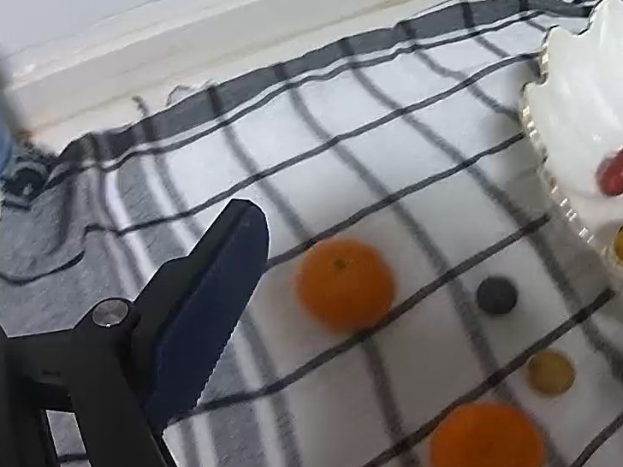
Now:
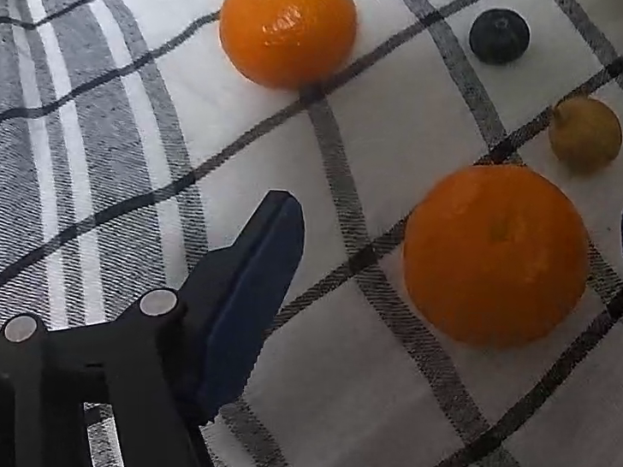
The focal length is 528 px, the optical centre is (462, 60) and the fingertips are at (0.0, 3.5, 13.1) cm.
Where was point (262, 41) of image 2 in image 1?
[328, 302]
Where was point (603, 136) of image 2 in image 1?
[561, 377]
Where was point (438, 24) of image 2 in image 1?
[454, 281]
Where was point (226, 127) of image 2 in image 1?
[301, 351]
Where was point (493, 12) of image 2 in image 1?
[492, 279]
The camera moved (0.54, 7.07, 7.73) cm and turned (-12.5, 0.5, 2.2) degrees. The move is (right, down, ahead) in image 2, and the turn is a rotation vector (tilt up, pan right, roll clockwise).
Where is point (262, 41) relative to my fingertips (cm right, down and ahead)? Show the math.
Same point in image 1: (328, 302)
Lens distortion: too large to triangulate
Depth ~ 15.8 cm
Right of the camera ~ -6.3 cm
Down from the camera ~ -0.6 cm
Offset = (right, down, depth) - fingertips = (-6.3, -0.6, 15.8) - (0.0, 3.5, 13.1) = (-6.3, -4.1, 2.7) cm
Between the fingers? no
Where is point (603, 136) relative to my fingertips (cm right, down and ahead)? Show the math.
Same point in image 1: (561, 377)
Lens distortion: too large to triangulate
Depth ~ 15.1 cm
Right of the camera ~ 4.2 cm
Down from the camera ~ 2.2 cm
Offset = (right, down, depth) - fingertips = (4.2, 2.2, 15.1) - (0.0, 3.5, 13.1) = (4.2, -1.3, 2.0) cm
Between the fingers? no
